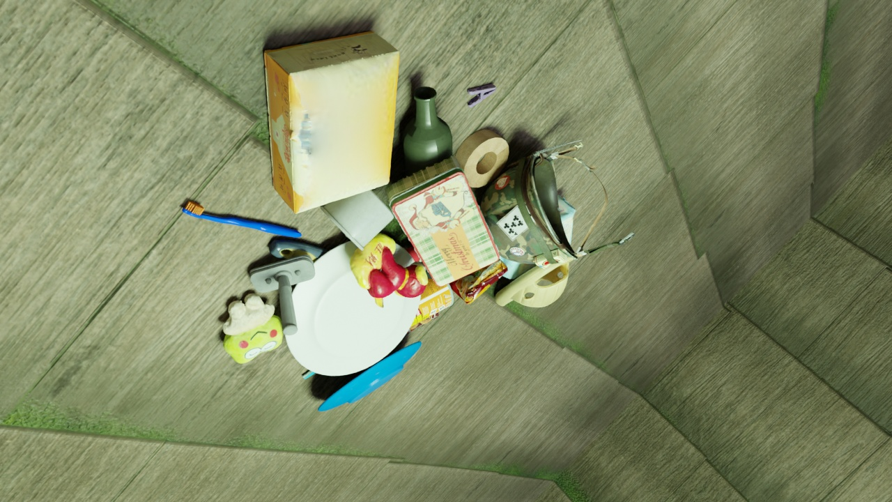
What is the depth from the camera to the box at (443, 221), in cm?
94.7
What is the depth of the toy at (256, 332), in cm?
94.7
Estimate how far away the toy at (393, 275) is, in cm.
96.6
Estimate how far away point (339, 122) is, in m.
0.745
